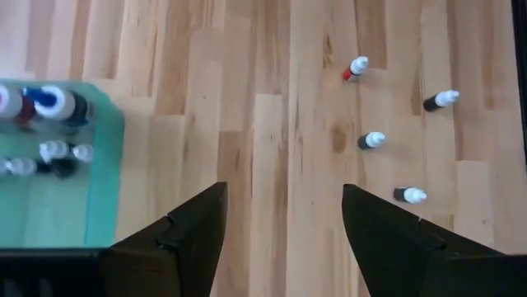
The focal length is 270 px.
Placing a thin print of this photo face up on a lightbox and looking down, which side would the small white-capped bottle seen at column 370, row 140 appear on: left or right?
right
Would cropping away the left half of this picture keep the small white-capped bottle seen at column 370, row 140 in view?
yes
